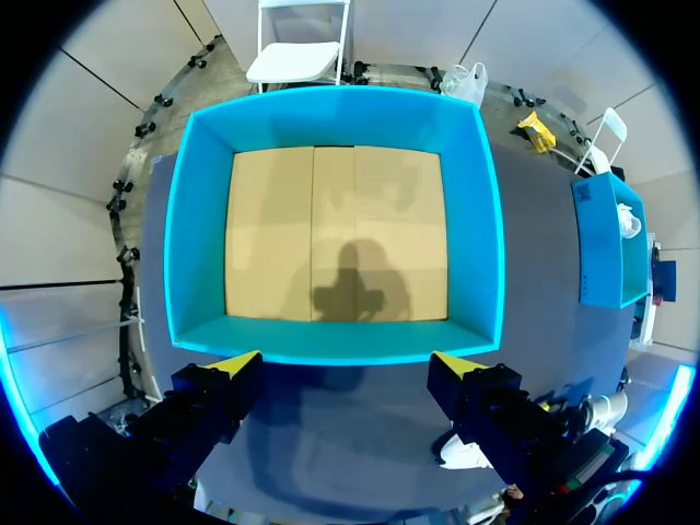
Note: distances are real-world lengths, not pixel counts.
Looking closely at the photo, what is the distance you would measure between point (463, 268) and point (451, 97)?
229 mm

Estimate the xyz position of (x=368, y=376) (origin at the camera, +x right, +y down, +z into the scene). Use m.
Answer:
(0.032, 0.176, 0.343)

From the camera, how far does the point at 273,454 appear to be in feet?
1.121

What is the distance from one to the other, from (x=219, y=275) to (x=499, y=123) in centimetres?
182.1

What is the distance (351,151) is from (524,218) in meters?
0.348

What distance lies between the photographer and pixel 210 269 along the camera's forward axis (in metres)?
0.298

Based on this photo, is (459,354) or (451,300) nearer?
(459,354)

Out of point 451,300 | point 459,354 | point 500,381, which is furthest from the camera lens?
point 451,300

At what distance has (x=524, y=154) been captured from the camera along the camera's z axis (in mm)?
347

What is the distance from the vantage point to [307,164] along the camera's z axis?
1.110ft

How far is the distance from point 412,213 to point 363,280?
0.128 metres

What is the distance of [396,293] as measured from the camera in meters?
0.341

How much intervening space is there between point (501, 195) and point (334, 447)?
57.0 centimetres

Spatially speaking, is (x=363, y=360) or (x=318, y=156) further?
(x=318, y=156)

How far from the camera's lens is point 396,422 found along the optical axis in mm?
344

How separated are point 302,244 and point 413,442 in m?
0.424

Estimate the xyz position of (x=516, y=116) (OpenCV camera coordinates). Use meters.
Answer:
(1.299, -1.163, 1.128)

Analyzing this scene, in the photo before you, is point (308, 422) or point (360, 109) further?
point (308, 422)

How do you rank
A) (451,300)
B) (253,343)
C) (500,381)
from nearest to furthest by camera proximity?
1. (500,381)
2. (253,343)
3. (451,300)

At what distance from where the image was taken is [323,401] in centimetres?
34.3

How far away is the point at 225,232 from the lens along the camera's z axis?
33.8 centimetres

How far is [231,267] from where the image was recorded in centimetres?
33.9

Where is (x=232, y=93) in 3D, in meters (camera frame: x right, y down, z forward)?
(-0.796, -1.199, 1.106)
